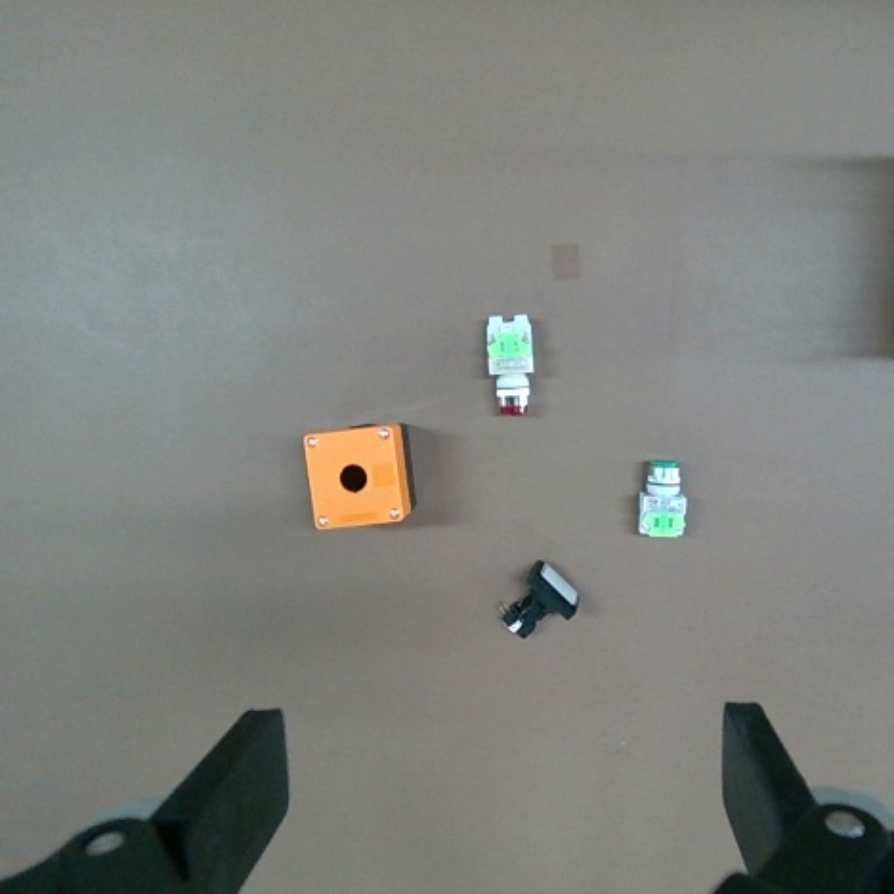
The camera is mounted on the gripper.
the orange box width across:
7.9 cm
